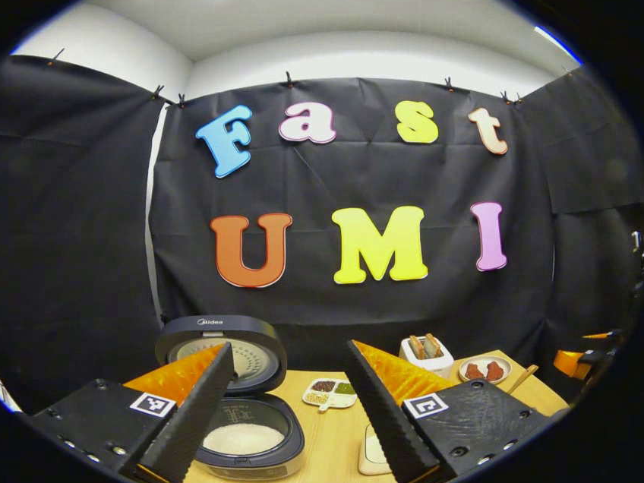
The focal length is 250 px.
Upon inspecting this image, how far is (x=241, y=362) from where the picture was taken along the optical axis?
357 millimetres

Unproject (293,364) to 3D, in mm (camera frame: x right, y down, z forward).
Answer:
(-100, 540, 827)

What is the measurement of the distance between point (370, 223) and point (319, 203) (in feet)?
0.670

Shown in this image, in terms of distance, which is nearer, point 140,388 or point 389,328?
point 140,388

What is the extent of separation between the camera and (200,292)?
847mm

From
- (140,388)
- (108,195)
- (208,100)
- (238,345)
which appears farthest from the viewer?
(208,100)

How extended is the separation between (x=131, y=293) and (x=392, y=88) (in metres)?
1.483

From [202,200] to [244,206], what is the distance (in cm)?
19.3

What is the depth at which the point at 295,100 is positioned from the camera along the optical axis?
2.888 ft

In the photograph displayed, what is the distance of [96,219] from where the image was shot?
1.901ft

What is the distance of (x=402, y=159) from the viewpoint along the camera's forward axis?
853mm

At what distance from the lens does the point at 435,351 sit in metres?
0.543

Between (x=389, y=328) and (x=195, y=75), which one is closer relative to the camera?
(x=389, y=328)

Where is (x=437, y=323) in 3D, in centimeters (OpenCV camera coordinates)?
(42.5, 33.2, 76.7)

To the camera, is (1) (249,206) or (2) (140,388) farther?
(1) (249,206)

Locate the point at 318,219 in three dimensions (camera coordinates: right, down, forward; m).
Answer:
(-0.012, -0.093, 0.881)

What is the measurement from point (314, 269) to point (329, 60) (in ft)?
4.376

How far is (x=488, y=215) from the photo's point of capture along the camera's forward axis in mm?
762

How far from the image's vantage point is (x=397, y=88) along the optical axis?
857 mm

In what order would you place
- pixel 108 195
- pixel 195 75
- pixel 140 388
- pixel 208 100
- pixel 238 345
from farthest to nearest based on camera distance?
1. pixel 195 75
2. pixel 208 100
3. pixel 108 195
4. pixel 238 345
5. pixel 140 388

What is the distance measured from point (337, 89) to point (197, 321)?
109.6cm

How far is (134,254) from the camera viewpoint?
74.5 cm

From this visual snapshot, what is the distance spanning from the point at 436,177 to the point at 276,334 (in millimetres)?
835
